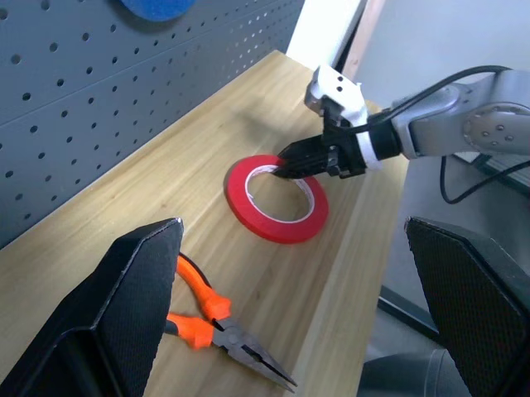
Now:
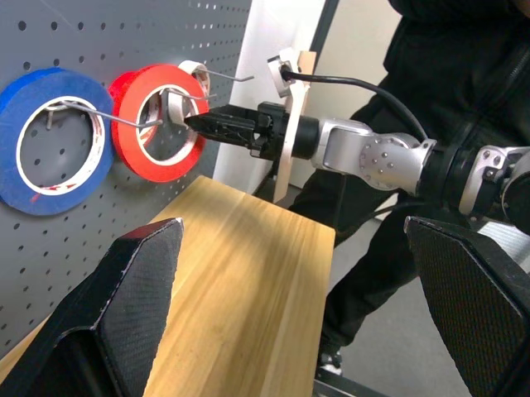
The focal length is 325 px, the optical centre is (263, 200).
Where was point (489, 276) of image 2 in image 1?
on the gripper
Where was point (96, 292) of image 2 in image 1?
on the gripper
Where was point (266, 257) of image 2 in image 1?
hidden
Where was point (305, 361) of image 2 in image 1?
[378, 240]
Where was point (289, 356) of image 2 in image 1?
[362, 233]
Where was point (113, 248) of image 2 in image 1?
on the gripper
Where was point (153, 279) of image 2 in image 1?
on the gripper
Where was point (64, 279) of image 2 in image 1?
[146, 121]
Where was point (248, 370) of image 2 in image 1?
[321, 238]
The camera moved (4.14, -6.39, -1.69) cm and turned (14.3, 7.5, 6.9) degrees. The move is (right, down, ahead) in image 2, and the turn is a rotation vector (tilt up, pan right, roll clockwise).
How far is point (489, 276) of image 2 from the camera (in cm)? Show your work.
In image 1: it moves with the camera, so can't triangulate
Estimated depth ≈ 6.7 cm
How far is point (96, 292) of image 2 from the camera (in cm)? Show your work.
In image 1: it moves with the camera, so can't triangulate
Estimated depth ≈ 6.3 cm
